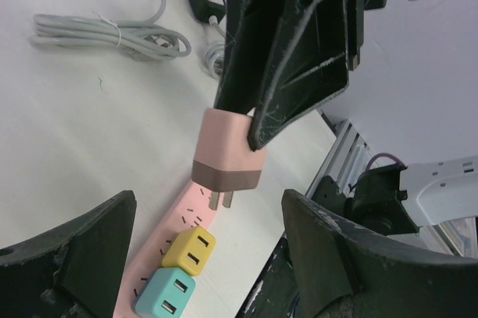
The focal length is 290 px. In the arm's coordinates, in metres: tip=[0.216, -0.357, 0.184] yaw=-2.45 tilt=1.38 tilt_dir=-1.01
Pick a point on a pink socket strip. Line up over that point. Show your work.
Pink socket strip: at (189, 214)
Where the gripper would land: (115, 246)
Error right in the picture: about 0.067 m
Error up in the picture: about 0.034 m
Picture right, in the arm's axes = (cos(yaw), sin(yaw)) = (cos(-2.45), sin(-2.45)) = (-0.770, -0.638)
Picture up, in the arm's axes = (-sin(yaw), cos(yaw)) = (0.638, -0.770)
Move = error right * picture right + error up * picture up = 0.067 * (-0.770, -0.638) + 0.034 * (0.638, -0.770) = (-0.030, -0.069) m
Target = tip + move = (0.216, -0.357) + (-0.030, -0.069) = (0.186, -0.426) m
Length of the move = sqrt((-0.030)^2 + (-0.069)^2) = 0.075 m
Lined up already (within 0.02 m)? 0.075 >= 0.02, so no
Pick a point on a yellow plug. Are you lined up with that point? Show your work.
Yellow plug: at (190, 248)
Where the gripper would land: (115, 246)
Error right in the picture: about 0.046 m
Error up in the picture: about -0.009 m
Picture right, in the arm's axes = (cos(yaw), sin(yaw)) = (cos(-2.45), sin(-2.45)) = (-0.770, -0.638)
Picture up, in the arm's axes = (-sin(yaw), cos(yaw)) = (0.638, -0.770)
Move = error right * picture right + error up * picture up = 0.046 * (-0.770, -0.638) + (-0.009) * (0.638, -0.770) = (-0.041, -0.022) m
Target = tip + move = (0.216, -0.357) + (-0.041, -0.022) = (0.175, -0.379) m
Length of the move = sqrt((-0.041)^2 + (-0.022)^2) = 0.047 m
Lined up (within 0.02 m)? 0.047 >= 0.02, so no
